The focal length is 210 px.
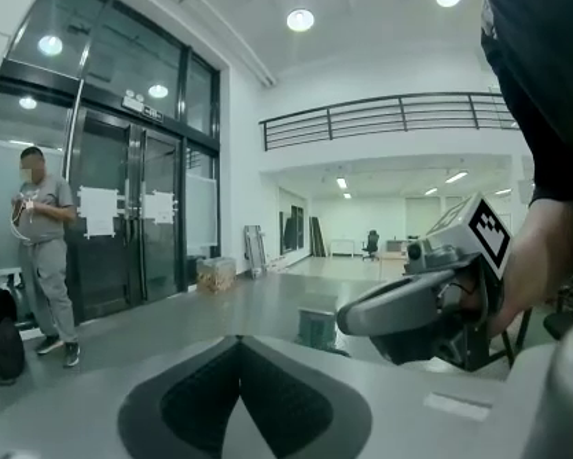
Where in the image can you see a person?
(44,252)

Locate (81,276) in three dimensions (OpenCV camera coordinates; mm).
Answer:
(-2068, 493, 1448)

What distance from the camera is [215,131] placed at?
11.939 feet

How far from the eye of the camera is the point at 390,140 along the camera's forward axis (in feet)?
12.038

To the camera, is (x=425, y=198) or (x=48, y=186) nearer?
(x=48, y=186)

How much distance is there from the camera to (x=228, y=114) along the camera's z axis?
3584mm

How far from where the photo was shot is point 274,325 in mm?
2044

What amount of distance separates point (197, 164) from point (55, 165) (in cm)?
220.3

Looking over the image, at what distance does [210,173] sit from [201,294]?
218.5 centimetres

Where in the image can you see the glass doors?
[121, 212]

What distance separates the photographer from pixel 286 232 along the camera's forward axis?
615.7cm

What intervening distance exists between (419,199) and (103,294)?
342.55 inches

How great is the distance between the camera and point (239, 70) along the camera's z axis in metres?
3.855

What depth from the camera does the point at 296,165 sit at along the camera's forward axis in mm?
4302

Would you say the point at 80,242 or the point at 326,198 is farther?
the point at 326,198

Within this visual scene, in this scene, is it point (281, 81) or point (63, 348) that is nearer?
point (63, 348)

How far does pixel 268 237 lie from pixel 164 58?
4.253 meters

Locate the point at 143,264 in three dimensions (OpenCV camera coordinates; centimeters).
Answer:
(-178.8, 44.8, 219.1)

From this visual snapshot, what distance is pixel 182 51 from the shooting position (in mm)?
2715
